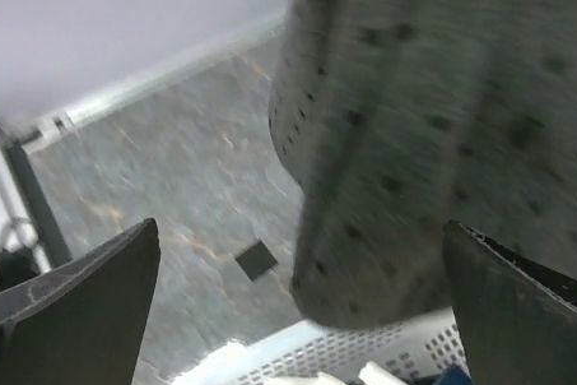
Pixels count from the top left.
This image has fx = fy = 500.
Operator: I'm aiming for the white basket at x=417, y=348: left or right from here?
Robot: Right
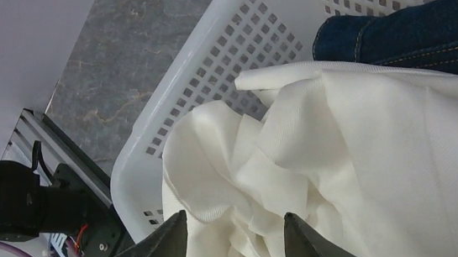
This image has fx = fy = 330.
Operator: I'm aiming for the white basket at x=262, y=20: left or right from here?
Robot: Right
